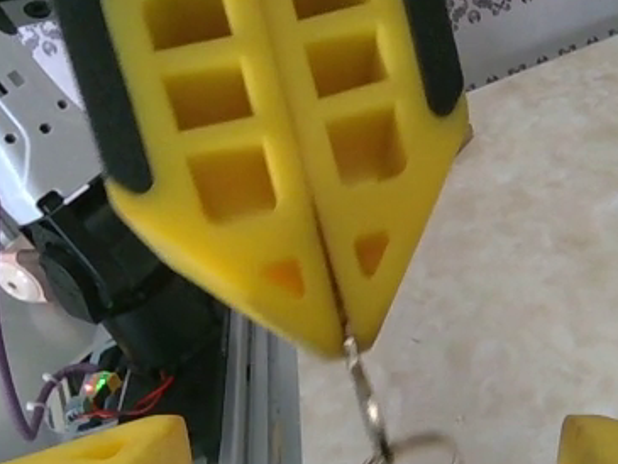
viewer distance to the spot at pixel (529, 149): 51.7 centimetres
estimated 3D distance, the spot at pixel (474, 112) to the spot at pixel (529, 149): 9.9 centimetres
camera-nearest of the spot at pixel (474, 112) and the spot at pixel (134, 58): the spot at pixel (134, 58)
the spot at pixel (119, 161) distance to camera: 8.8 centimetres
